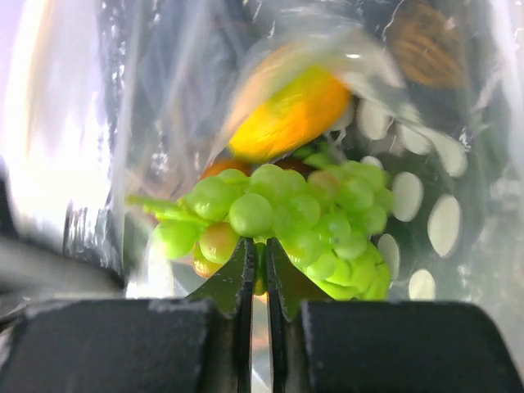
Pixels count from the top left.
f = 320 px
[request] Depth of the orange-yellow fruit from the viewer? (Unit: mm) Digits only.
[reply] 231
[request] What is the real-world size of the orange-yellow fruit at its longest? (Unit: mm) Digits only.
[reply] 96
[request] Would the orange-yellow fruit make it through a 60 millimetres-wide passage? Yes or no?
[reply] yes
